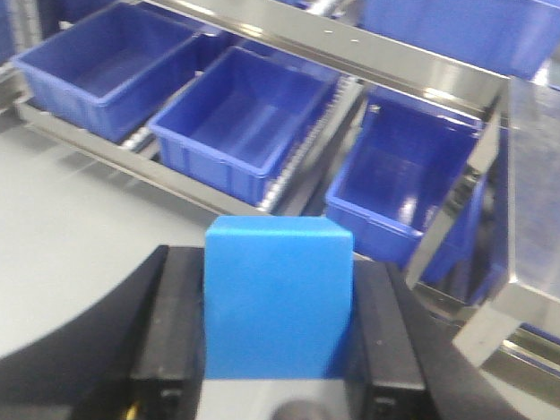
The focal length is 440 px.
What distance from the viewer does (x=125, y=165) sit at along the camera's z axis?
4.231ft

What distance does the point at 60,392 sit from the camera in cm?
6.1

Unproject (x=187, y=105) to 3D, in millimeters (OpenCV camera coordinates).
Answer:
(-260, -295, 1234)

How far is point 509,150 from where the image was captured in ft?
1.952

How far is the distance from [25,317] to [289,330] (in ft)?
3.651

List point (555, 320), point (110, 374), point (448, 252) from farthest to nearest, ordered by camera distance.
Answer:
point (448, 252), point (555, 320), point (110, 374)

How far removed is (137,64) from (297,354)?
1570 mm

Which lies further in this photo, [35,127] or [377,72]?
[35,127]

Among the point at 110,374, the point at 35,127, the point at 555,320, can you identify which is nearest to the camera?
the point at 110,374

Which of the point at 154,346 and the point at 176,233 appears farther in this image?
the point at 176,233

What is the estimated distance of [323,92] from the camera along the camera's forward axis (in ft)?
4.184

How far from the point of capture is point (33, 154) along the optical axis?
140.4cm

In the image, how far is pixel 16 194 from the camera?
126.9 cm

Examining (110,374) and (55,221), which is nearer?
(110,374)

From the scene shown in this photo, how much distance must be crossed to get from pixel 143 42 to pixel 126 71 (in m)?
0.132

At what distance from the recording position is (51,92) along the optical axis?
122.4 centimetres

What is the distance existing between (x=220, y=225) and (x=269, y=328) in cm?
2.8

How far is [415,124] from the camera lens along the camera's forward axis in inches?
52.28

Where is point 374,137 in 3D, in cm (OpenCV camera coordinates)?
(29.3, -22.7, 139.1)

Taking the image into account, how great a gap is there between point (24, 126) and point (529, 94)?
4.965ft

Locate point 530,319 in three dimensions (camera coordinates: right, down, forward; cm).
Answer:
(23.7, 10.3, 43.6)

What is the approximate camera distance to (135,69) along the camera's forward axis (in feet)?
4.880

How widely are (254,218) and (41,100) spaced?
139.8 cm
